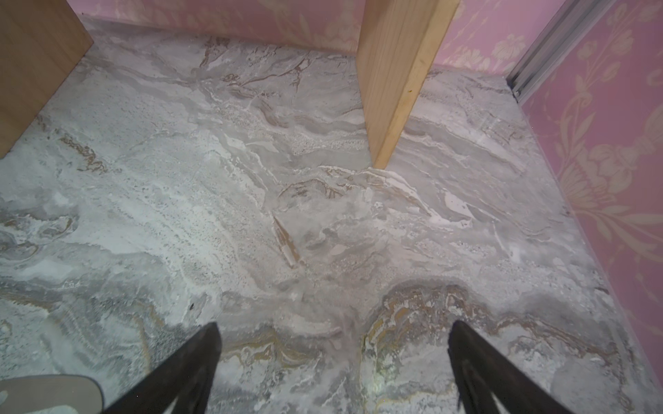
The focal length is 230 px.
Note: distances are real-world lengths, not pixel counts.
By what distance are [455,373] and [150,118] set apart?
0.352 m

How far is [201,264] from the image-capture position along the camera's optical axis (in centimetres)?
20.0

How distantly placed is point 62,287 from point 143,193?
8.8cm

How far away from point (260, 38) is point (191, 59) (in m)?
0.108

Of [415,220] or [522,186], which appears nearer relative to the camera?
[415,220]

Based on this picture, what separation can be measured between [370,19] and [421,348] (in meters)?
0.328

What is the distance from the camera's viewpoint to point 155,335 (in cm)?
17.3

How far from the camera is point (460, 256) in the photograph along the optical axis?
0.757 ft

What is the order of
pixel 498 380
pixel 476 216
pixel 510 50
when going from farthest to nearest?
1. pixel 510 50
2. pixel 476 216
3. pixel 498 380

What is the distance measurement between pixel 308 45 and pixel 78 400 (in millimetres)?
456

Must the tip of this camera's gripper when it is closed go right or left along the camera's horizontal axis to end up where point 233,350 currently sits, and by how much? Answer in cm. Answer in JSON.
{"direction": "left", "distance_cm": 7.4}

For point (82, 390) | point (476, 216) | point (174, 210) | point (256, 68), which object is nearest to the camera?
point (82, 390)

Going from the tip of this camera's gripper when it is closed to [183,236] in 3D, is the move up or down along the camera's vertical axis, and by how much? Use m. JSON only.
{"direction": "up", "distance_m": 0.021}

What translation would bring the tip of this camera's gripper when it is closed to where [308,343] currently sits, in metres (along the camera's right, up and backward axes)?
(-0.019, -0.053, -0.087)

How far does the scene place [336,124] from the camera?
29.7cm

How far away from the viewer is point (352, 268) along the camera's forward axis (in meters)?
0.213

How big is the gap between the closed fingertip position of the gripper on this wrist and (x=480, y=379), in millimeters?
52

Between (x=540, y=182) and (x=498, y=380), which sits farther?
(x=540, y=182)

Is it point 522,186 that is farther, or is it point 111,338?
point 522,186

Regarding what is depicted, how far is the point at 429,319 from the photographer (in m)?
0.199

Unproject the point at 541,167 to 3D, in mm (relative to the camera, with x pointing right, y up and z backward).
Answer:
(270, 42, -303)

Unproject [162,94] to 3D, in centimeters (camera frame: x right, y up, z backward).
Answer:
(-21.3, 12.5, -29.0)

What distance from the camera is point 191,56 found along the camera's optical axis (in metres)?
0.331

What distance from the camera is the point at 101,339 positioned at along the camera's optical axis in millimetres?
168

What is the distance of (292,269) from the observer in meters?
0.207

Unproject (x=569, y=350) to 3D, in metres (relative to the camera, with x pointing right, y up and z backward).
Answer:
(0.204, -0.120, -0.200)

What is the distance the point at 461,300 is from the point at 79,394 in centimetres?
29.1
